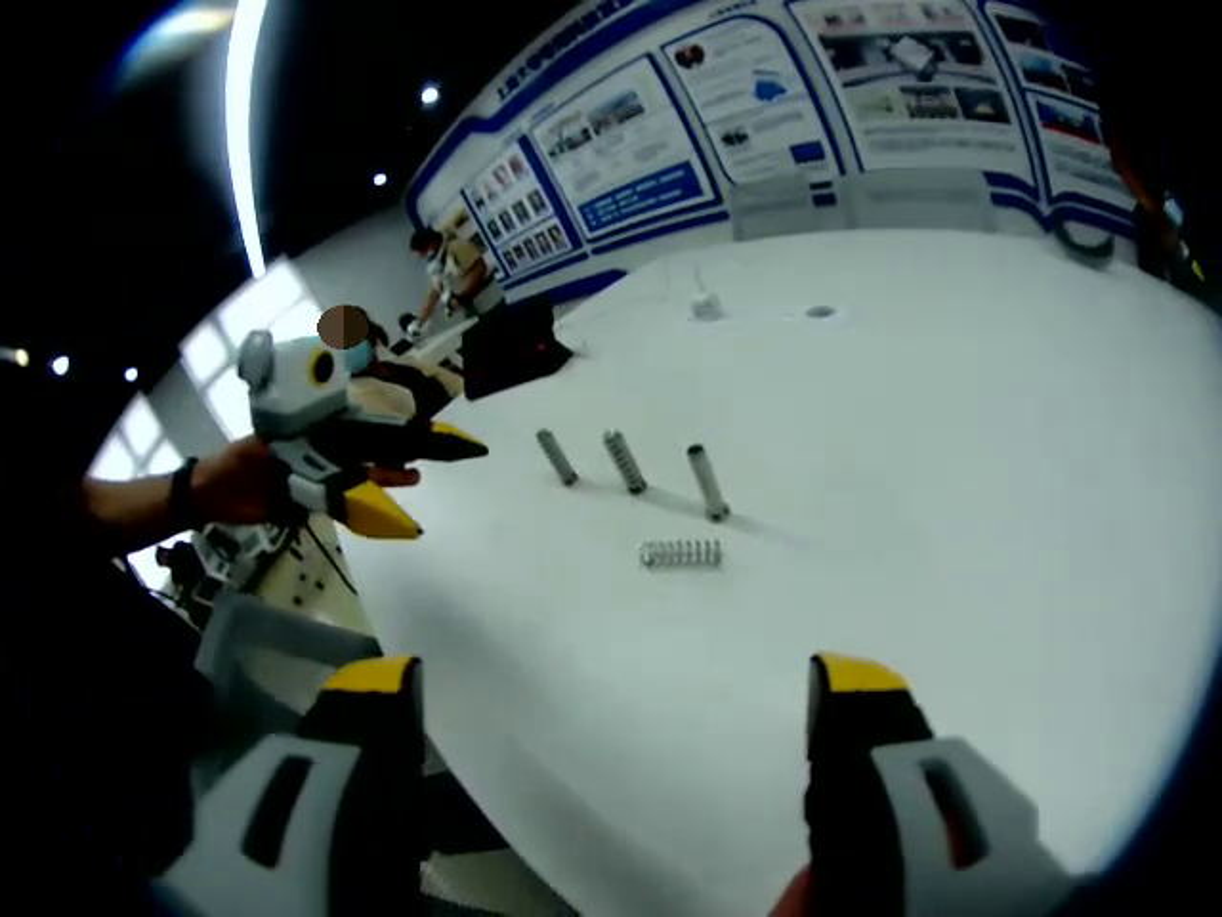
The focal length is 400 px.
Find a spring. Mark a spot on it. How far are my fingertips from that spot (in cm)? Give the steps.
Where the fingertips would meet: at (629, 656), depth: about 12.5 cm
Spring: at (697, 553), depth: about 24.6 cm
Ahead = object depth - fingertip depth = 24.6 - 12.5 = 12.1 cm
Right of the fingertips: about 4.7 cm
Down from the fingertips: about -1.1 cm
Total distance = sqrt(ahead^2 + right^2 + down^2) = sqrt(12.1^2 + 4.7^2 + (-1.1)^2) = 13.0 cm
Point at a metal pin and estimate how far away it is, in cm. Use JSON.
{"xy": [715, 505], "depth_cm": 26.0}
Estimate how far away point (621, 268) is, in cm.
268.2
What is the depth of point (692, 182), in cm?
185.7
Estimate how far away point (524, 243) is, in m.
3.000
